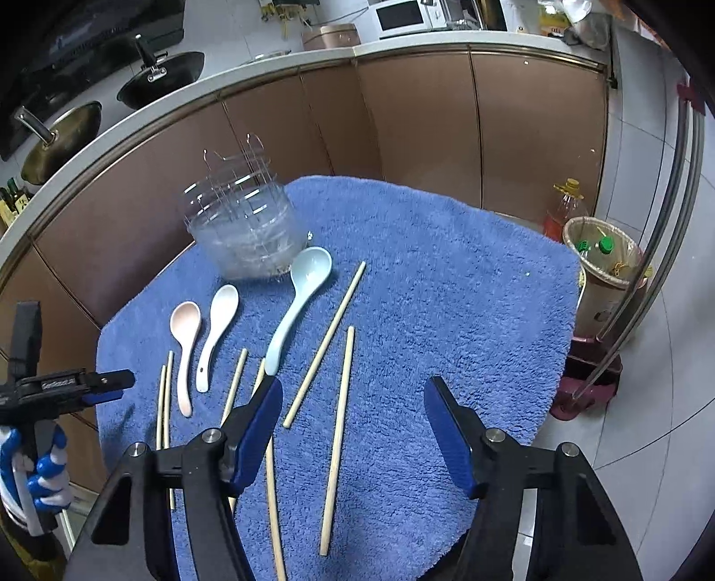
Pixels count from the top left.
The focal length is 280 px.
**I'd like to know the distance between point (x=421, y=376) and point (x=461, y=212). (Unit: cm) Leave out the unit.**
24.3

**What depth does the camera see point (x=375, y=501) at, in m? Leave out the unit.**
0.152

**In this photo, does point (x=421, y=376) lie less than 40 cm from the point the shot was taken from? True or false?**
True.

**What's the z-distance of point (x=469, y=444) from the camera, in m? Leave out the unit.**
0.070

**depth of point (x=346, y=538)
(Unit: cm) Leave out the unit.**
13.7

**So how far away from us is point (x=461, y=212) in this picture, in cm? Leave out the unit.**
33.5

